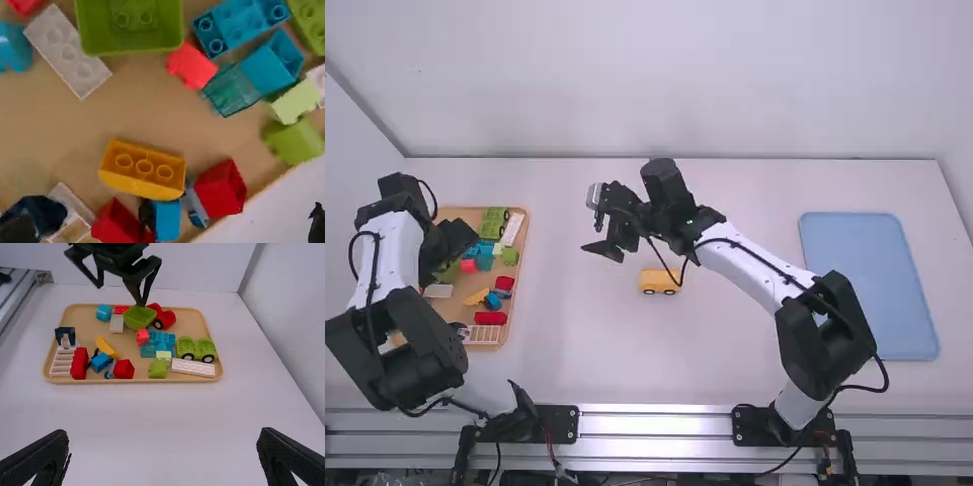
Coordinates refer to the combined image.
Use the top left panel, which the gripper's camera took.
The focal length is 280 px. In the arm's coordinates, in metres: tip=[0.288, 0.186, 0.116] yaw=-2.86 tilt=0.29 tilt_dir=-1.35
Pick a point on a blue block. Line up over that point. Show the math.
Blue block: pixel (168, 221)
Going straight down, the gripper lands at: (169, 138)
Gap right in the picture ≈ -0.002 m
Gap up in the picture ≈ -0.059 m
Picture right, in the arm's axes = (cos(yaw), sin(yaw)) = (cos(-2.86), sin(-2.86)) = (-0.961, -0.278)
Picture up, in the arm's axes = (-sin(yaw), cos(yaw)) = (0.278, -0.961)
Move = gap right × picture right + gap up × picture up = -0.002 × (-0.961, -0.278) + (-0.059) × (0.278, -0.961) = (-0.014, 0.057) m
Goal = tip + move = (0.288, 0.186) + (-0.014, 0.057) = (0.274, 0.243) m
Distance to move = √((-0.014)² + 0.057²) = 0.059 m
Lined up to begin with (within 0.02 m)? 0.059 ≥ 0.02, so no
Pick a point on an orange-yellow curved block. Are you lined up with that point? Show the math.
Orange-yellow curved block: pixel (143, 169)
Going straight down, the gripper lands at: (169, 138)
Gap right in the picture ≈ -0.022 m
Gap up in the picture ≈ -0.021 m
Picture right, in the arm's axes = (cos(yaw), sin(yaw)) = (cos(-2.86), sin(-2.86)) = (-0.961, -0.278)
Picture up, in the arm's axes = (-sin(yaw), cos(yaw)) = (0.278, -0.961)
Move = gap right × picture right + gap up × picture up = -0.022 × (-0.961, -0.278) + (-0.021) × (0.278, -0.961) = (0.015, 0.026) m
Goal = tip + move = (0.288, 0.186) + (0.015, 0.026) = (0.303, 0.212) m
Distance to move = √(0.015² + 0.026²) = 0.030 m
Lined up (within 0.02 m)? 0.030 ≥ 0.02, so no
